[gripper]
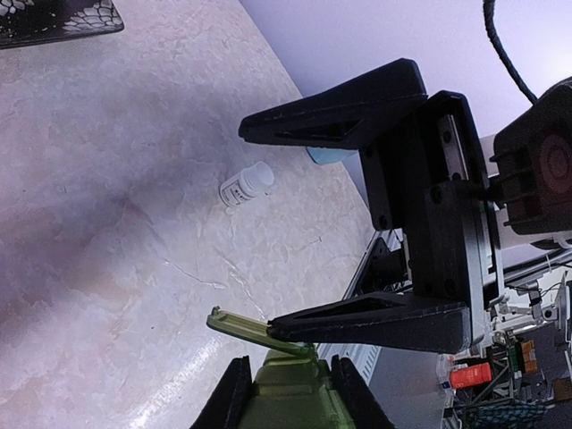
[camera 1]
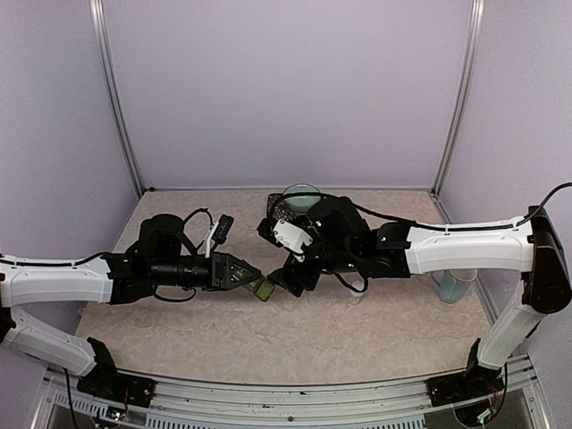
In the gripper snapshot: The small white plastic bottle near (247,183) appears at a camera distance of 13.3 inches.
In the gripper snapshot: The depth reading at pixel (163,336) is 9.5 inches.
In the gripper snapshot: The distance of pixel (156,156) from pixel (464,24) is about 25.4 inches.
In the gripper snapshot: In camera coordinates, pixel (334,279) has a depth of 18.9 inches.
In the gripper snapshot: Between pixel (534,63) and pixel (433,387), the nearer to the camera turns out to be pixel (534,63).
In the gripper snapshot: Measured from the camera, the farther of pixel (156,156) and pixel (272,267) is pixel (272,267).
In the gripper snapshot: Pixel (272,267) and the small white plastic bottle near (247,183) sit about 4.4 inches from each other.
